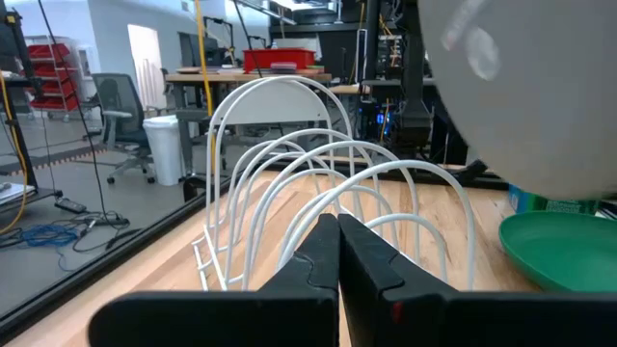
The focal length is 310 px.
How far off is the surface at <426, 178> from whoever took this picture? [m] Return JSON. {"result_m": 0.740}
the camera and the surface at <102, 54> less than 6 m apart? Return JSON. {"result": true}
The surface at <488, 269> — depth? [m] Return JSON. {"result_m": 0.415}
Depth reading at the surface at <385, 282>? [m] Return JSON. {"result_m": 0.062}
